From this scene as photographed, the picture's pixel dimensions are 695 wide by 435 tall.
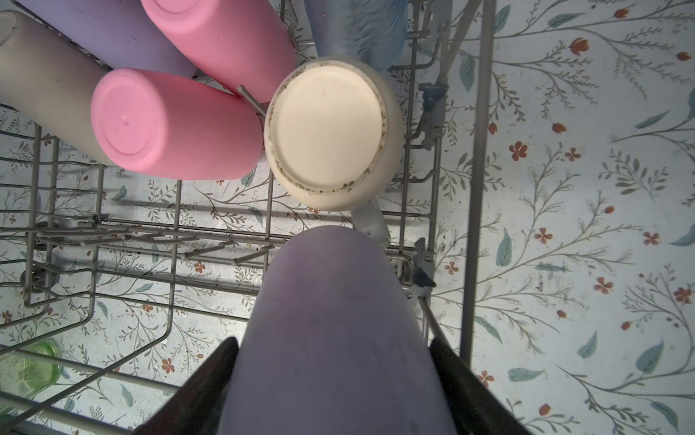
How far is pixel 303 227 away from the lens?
0.277m

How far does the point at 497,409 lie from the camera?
0.065m

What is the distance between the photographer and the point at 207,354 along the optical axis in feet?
0.965

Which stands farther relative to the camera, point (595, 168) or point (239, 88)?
point (595, 168)

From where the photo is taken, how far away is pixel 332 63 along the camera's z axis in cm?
13.5

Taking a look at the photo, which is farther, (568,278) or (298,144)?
(568,278)

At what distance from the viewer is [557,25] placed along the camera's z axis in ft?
0.768

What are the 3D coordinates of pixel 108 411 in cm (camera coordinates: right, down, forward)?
(-29.5, 24.5, 31.8)

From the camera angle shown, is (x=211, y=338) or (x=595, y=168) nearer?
(x=595, y=168)

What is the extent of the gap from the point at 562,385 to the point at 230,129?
0.364m

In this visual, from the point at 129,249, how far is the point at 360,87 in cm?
35.3

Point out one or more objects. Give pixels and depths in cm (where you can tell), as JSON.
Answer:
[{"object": "cream cup", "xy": [330, 135], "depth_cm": 13.4}, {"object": "lilac cup", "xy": [330, 320]}, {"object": "green cup", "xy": [22, 372]}]

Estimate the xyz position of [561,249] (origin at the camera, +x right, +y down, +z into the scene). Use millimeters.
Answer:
(212, 33, 227)

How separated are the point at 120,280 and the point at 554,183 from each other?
511 mm

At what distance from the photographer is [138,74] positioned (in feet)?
0.488

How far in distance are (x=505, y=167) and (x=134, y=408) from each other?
511 millimetres

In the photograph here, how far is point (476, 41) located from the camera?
0.814ft

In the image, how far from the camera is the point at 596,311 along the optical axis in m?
0.221
